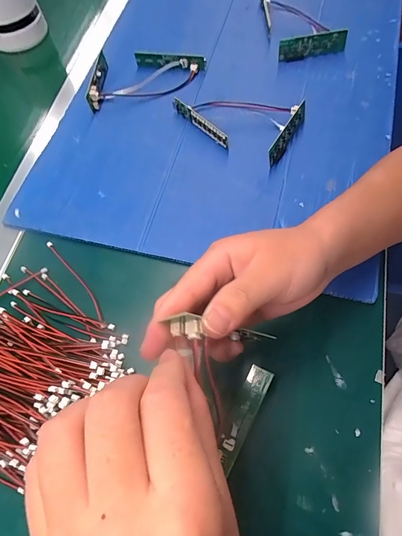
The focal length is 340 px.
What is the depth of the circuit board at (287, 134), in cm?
35.6
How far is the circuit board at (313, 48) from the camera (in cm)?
40.7
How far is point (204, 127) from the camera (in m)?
0.36
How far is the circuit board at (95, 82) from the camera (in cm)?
39.4
